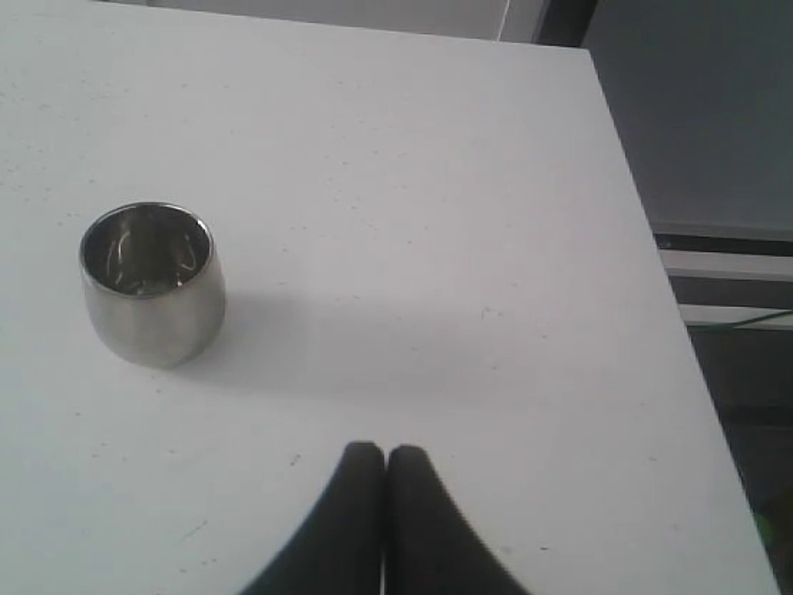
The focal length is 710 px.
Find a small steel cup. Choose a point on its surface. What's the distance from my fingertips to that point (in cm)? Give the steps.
Where the fingertips would meet: at (383, 502), depth ~ 12.0 cm
Small steel cup: at (177, 297), depth ~ 36.4 cm
Ahead = object depth - fingertip depth = 36.4 - 12.0 = 24.4 cm
Right of the fingertips ~ -10.7 cm
Down from the fingertips ~ -4.1 cm
Straight-line distance = sqrt(ahead**2 + right**2 + down**2) = sqrt(24.4**2 + (-10.7)**2 + (-4.1)**2) = 27.0 cm
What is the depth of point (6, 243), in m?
0.46
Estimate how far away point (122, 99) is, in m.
0.56
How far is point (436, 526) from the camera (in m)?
0.09
